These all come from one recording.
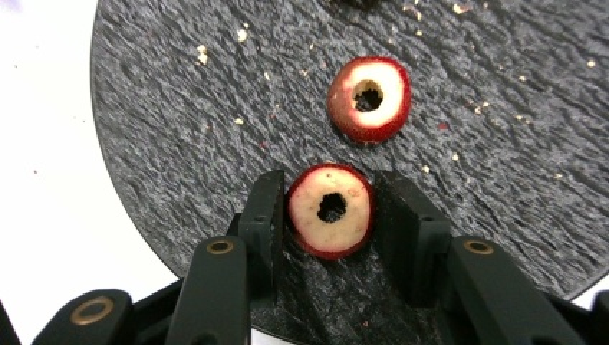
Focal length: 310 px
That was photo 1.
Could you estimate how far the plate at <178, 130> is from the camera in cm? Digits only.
12.7
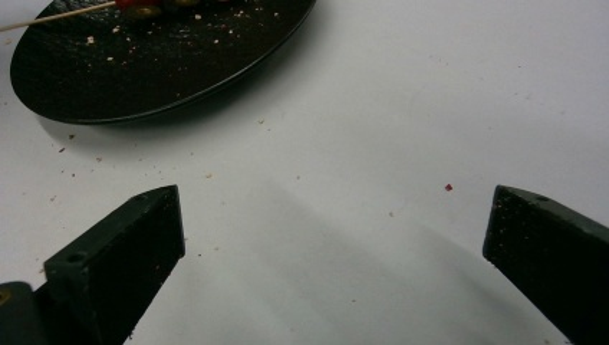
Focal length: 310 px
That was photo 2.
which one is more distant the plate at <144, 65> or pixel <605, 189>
plate at <144, 65>
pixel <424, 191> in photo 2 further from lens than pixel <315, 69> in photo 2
no
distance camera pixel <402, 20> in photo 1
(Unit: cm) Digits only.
11.8
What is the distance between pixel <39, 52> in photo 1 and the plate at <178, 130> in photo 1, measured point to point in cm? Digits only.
9.7
